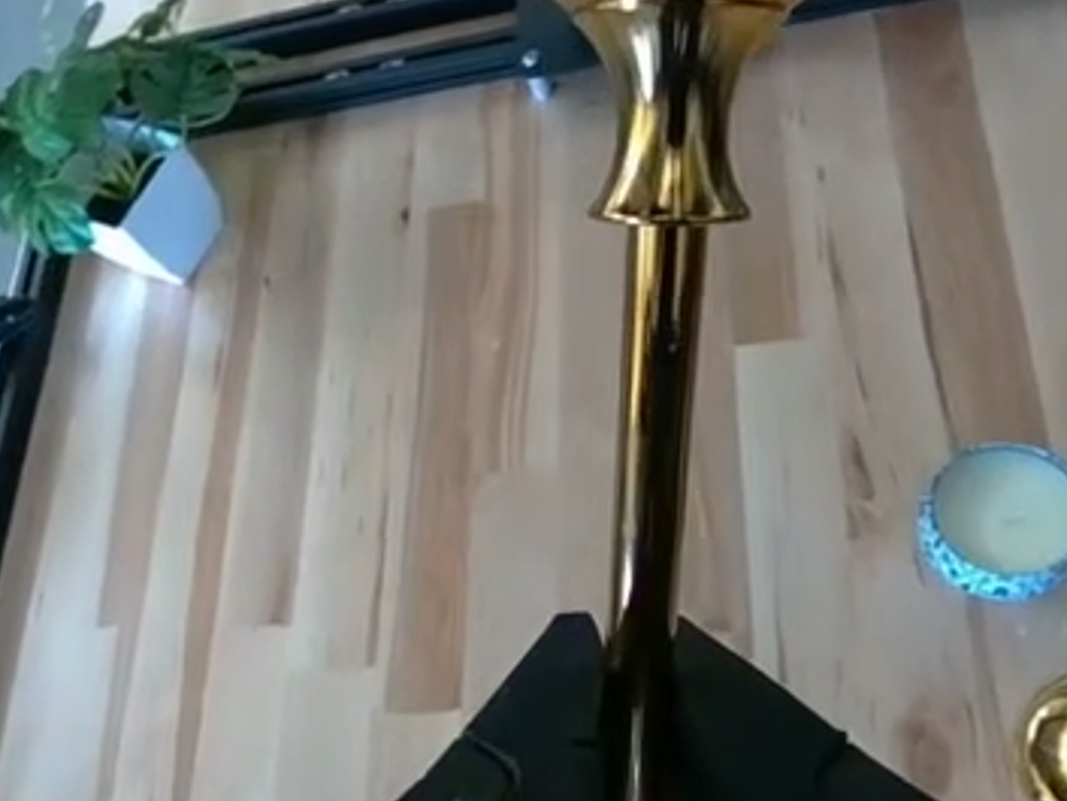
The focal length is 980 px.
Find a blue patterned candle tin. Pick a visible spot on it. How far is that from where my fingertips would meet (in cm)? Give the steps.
Where the fingertips would meet: pixel (619, 682), depth ≈ 11.0 cm
Blue patterned candle tin: pixel (1002, 506), depth ≈ 39.3 cm
Ahead = object depth - fingertip depth = 39.3 - 11.0 = 28.3 cm
Right of the fingertips ≈ 18.0 cm
Down from the fingertips ≈ -2.1 cm
Straight-line distance = sqrt(ahead^2 + right^2 + down^2) = sqrt(28.3^2 + 18.0^2 + (-2.1)^2) = 33.6 cm
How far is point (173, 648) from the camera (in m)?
0.50
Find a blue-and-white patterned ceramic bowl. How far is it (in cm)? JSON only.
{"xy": [1002, 587], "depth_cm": 38.8}
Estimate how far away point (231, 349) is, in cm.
56.7
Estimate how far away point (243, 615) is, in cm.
49.9
